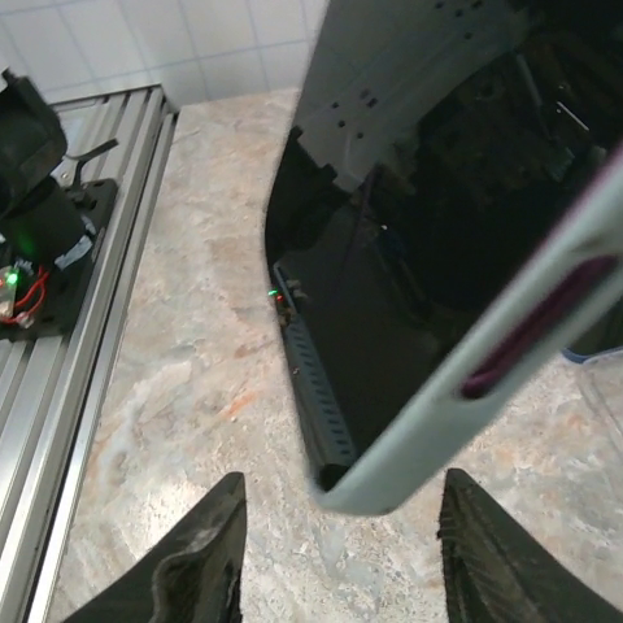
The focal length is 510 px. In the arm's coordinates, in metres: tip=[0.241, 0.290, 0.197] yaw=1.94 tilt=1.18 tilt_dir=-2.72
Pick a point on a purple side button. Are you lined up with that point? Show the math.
Purple side button: pixel (537, 317)
Spot straight below the gripper: (345, 497)
Offset right in the image ≈ 0.024 m
Offset up in the image ≈ -0.008 m, ignoring height (the point only appears above the landing spot because of the viewpoint)
Image right, in the arm's axes = (cos(yaw), sin(yaw)) = (cos(1.94), sin(1.94)) = (-0.361, 0.933)
Image up, in the arm's axes = (-sin(yaw), cos(yaw)) = (-0.933, -0.361)
Move = offset right * image right + offset up * image up = 0.024 * (-0.361, 0.933) + (-0.008) * (-0.933, -0.361) = (-0.001, 0.025) m
Target = tip + move = (0.241, 0.290) + (-0.001, 0.025) = (0.240, 0.315) m
Length of the move = sqrt((-0.001)^2 + 0.025^2) = 0.025 m
Lined up (within 0.02 m)? 0.025 >= 0.02, so no
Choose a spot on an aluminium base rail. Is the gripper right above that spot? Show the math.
Aluminium base rail: pixel (7, 377)
Spot straight below the gripper: (345, 497)
Offset right in the image ≈ -0.276 m
Offset up in the image ≈ 0.173 m
Image right, in the arm's axes = (cos(yaw), sin(yaw)) = (cos(1.94), sin(1.94)) = (-0.361, 0.933)
Image up, in the arm's axes = (-sin(yaw), cos(yaw)) = (-0.933, -0.361)
Move = offset right * image right + offset up * image up = -0.276 * (-0.361, 0.933) + 0.173 * (-0.933, -0.361) = (-0.062, -0.320) m
Target = tip + move = (0.241, 0.290) + (-0.062, -0.320) = (0.179, -0.030) m
Length of the move = sqrt((-0.062)^2 + (-0.320)^2) = 0.326 m
Lined up (within 0.02 m)? 0.326 >= 0.02, so no
